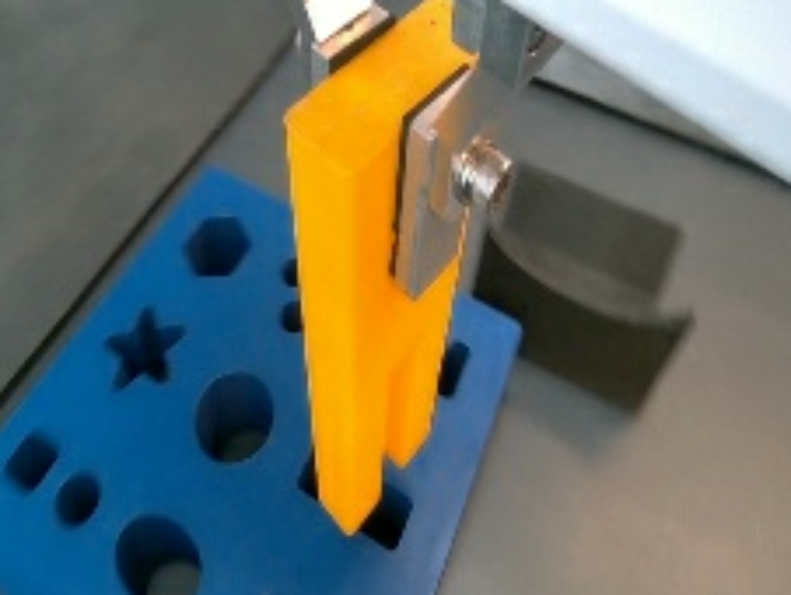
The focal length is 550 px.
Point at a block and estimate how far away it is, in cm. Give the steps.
Location: (152, 509)
Edges: (35, 385), (434, 590)
Span in the image = √((434 - 35)² + (590 - 385)²) = 449 px
Actual span ≈ 22.8 cm
Distance from the camera = focal length · actual span / span in the image = 550 · 22.8 / 449 = 27.9 cm
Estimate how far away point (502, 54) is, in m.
0.107
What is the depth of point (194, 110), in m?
0.458
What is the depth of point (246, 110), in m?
0.493
